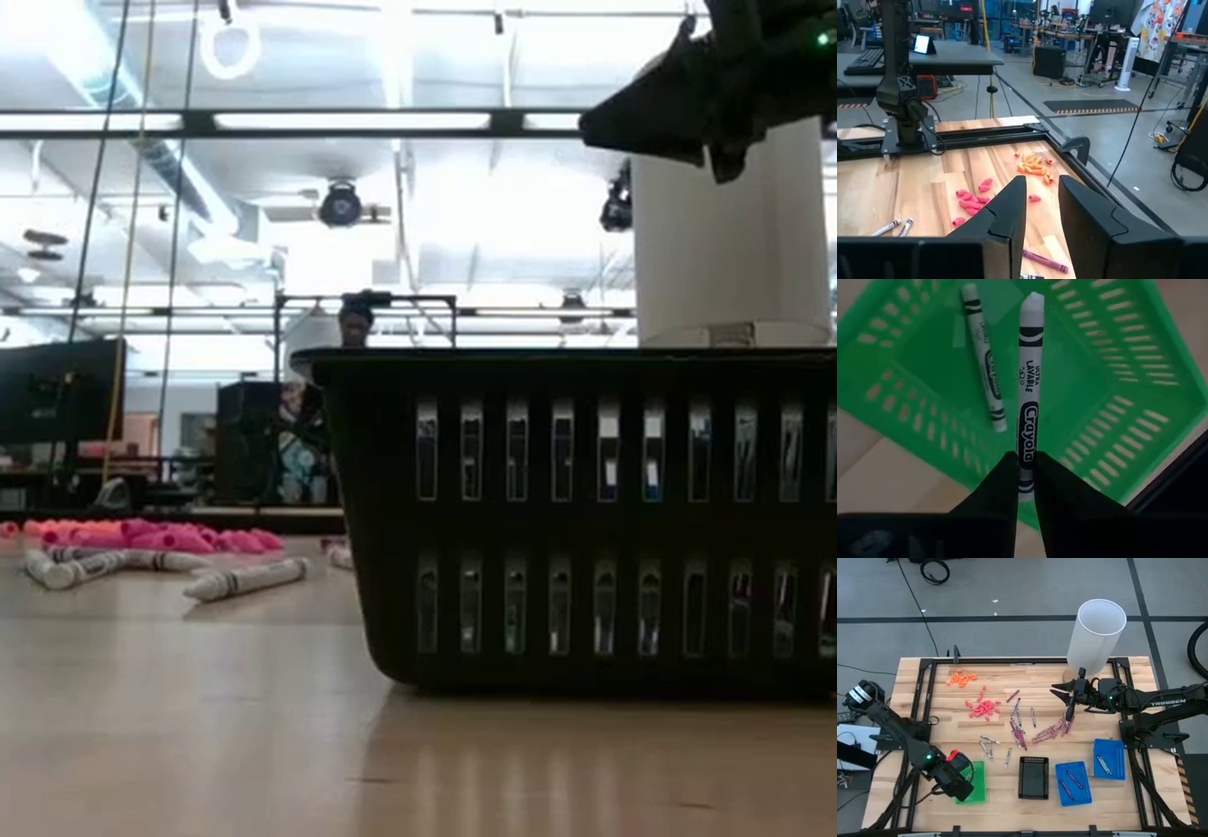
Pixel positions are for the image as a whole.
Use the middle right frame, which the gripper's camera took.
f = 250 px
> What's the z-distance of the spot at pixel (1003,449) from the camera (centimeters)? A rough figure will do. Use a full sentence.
The depth of the spot at pixel (1003,449) is 17 centimeters.
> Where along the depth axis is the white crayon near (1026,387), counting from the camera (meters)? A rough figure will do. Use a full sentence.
The camera sees the white crayon near (1026,387) at a depth of 0.09 meters.
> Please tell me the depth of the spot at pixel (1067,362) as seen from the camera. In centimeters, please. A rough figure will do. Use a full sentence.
From where the picture was taken, the spot at pixel (1067,362) is about 16 centimeters away.
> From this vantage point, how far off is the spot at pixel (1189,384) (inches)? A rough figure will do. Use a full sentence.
The camera is separated from the spot at pixel (1189,384) by 5 inches.
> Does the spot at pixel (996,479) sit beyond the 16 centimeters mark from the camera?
no
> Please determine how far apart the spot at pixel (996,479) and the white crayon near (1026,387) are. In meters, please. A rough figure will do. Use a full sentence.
A straight line from the spot at pixel (996,479) to the white crayon near (1026,387) would be 0.03 meters long.
